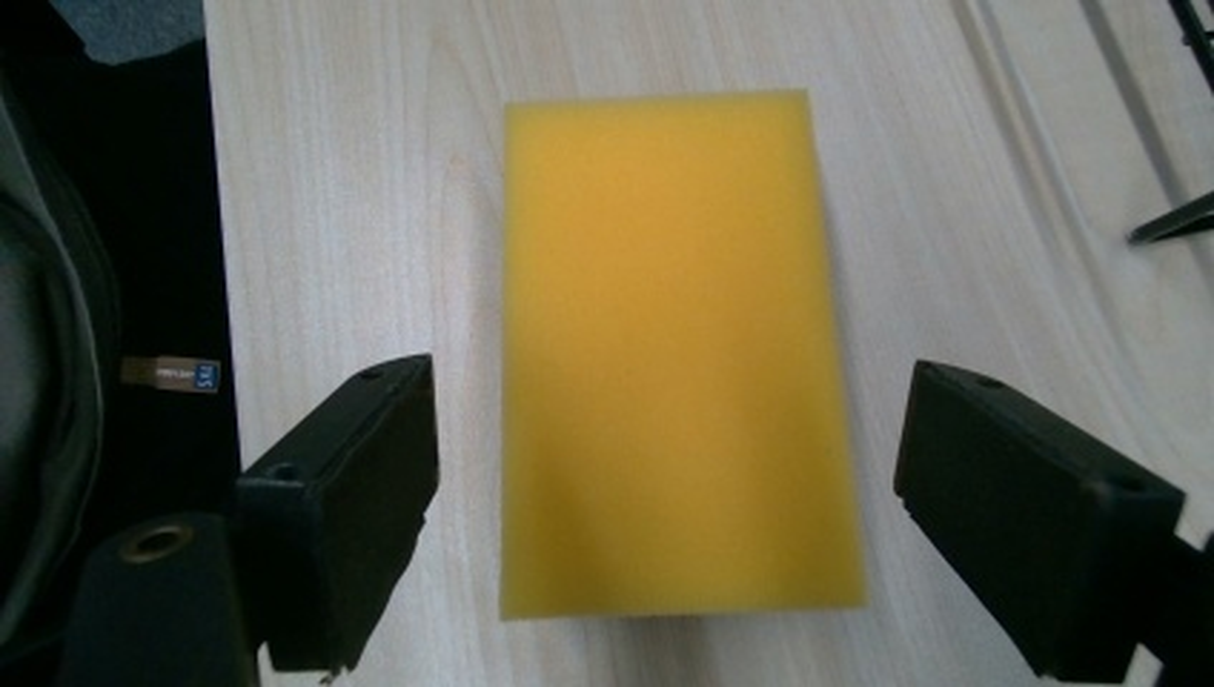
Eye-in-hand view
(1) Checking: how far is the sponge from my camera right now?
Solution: 4.7 in
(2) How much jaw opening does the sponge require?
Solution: 2.6 in
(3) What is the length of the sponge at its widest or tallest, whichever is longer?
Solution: 4.2 in
